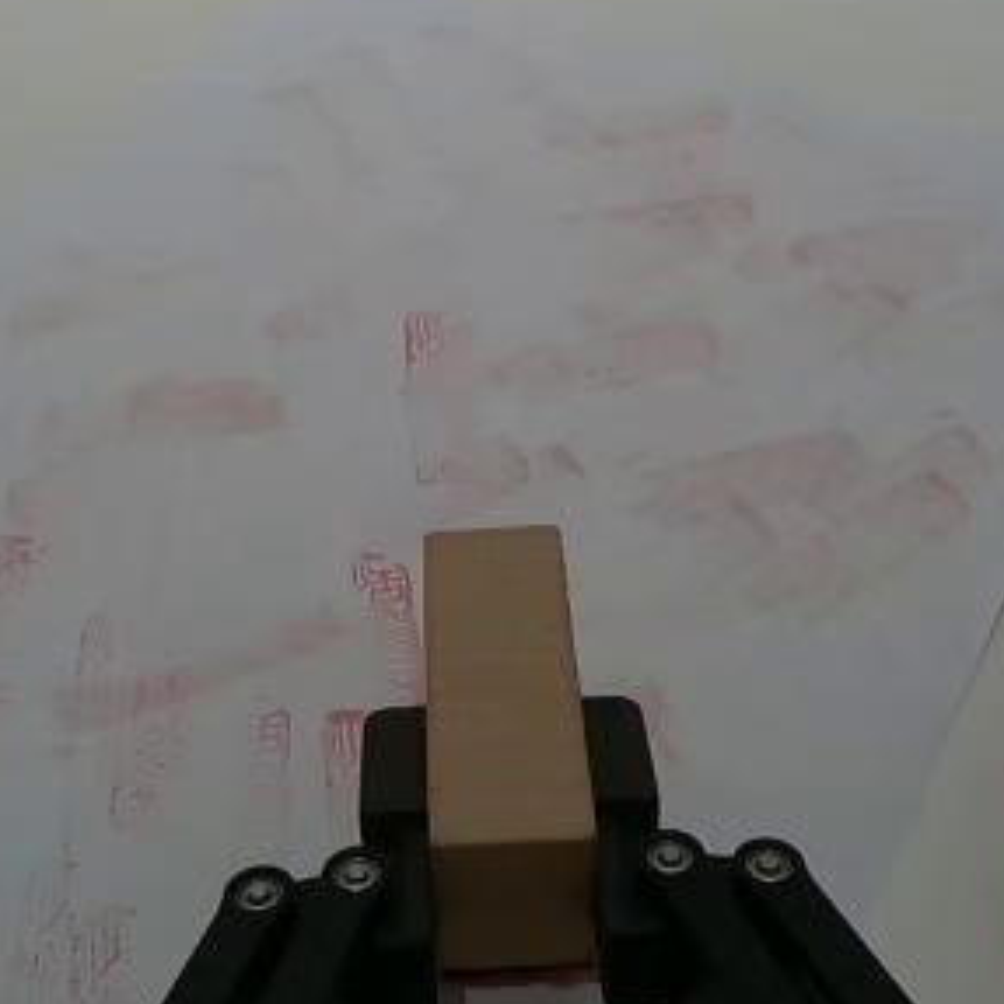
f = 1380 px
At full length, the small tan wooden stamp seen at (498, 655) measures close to 2.1 inches.
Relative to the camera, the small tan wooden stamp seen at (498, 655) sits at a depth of 6.6 inches.
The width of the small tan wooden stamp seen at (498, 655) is 0.7 inches.
